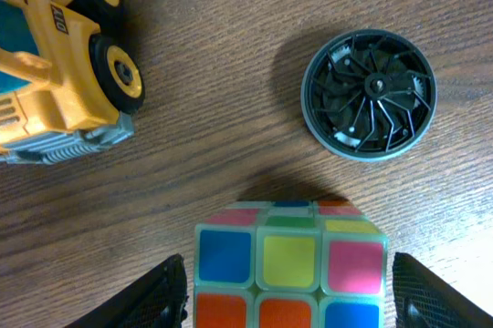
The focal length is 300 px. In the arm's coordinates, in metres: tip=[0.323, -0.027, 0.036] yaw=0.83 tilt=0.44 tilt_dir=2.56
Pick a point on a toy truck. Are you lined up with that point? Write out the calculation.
Toy truck: at (68, 85)
Where the gripper would land: (280, 271)
Offset right in the picture ≈ -0.076 m
Offset up in the picture ≈ 0.062 m
Picture right, in the arm's axes = (cos(yaw), sin(yaw)) = (cos(0.83), sin(0.83)) = (0.675, 0.738)
Picture up, in the arm's axes = (-sin(yaw), cos(yaw)) = (-0.738, 0.675)
Move = offset right × picture right + offset up × picture up = -0.076 × (0.675, 0.738) + 0.062 × (-0.738, 0.675) = (-0.097, -0.014) m
New position = tip + move = (0.323, -0.027) + (-0.097, -0.014) = (0.226, -0.041) m
Distance to move = √((-0.097)² + (-0.014)²) = 0.098 m
Lined up (within 0.02 m)? 0.098 ≥ 0.02, so no
